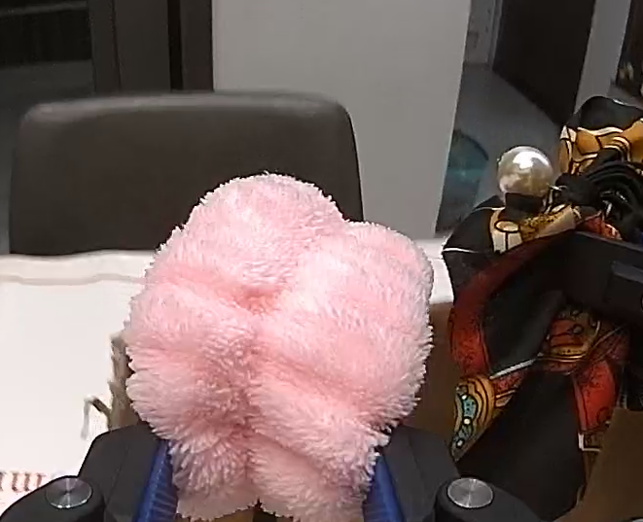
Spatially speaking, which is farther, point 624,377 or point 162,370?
point 624,377

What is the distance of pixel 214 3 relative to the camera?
1195 mm

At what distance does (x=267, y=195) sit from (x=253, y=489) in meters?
0.06

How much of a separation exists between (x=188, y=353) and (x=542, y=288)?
0.10 metres

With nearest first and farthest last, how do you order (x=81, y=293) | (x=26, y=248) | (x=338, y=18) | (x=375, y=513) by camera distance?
(x=375, y=513) < (x=81, y=293) < (x=26, y=248) < (x=338, y=18)

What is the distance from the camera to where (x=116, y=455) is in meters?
0.09

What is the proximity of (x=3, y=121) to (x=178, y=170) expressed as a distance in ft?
7.62

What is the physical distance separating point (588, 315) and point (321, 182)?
19.26 inches

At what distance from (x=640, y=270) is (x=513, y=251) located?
3.3cm

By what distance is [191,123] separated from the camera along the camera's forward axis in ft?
1.95

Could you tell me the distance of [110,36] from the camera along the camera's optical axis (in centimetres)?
143.2

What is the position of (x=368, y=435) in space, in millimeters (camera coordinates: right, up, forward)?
(8, -29, 95)

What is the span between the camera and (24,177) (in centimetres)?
56.8

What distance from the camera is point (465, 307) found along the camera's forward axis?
0.15 meters

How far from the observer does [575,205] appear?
0.497 ft

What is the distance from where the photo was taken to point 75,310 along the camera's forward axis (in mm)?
485

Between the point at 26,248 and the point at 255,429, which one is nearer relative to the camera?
the point at 255,429

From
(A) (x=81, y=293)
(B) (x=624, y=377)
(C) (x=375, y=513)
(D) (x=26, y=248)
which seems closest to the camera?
(C) (x=375, y=513)

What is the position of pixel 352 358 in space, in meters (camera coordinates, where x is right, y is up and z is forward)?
(0.005, -0.016, 0.097)

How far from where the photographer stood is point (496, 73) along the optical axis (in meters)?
3.45

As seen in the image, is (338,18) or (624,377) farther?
(338,18)

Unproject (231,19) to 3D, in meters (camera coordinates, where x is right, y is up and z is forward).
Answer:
(-0.192, 0.528, 1.225)
